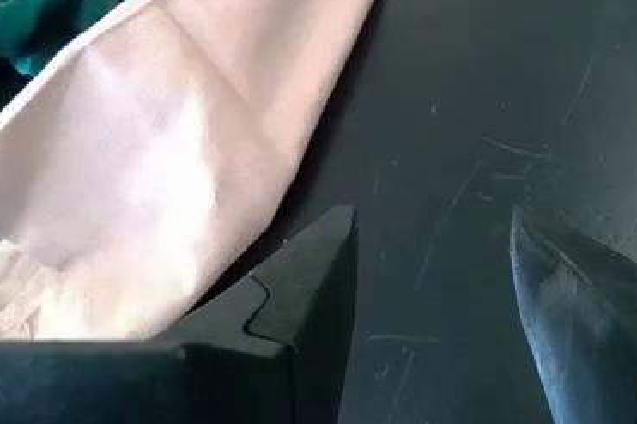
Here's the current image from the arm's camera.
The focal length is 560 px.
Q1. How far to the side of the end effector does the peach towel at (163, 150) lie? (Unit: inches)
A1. left by 4.0 in

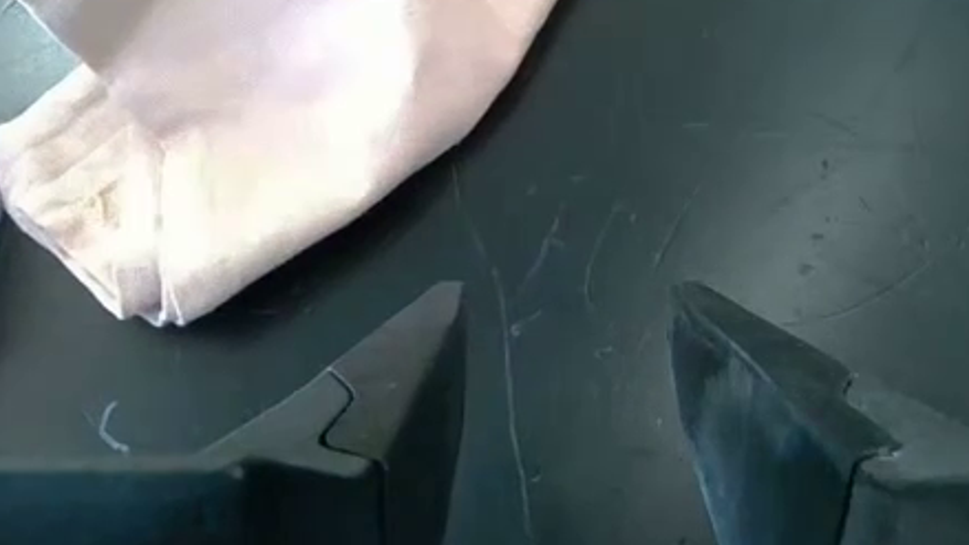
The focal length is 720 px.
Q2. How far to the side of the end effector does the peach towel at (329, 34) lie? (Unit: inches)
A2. left by 2.4 in

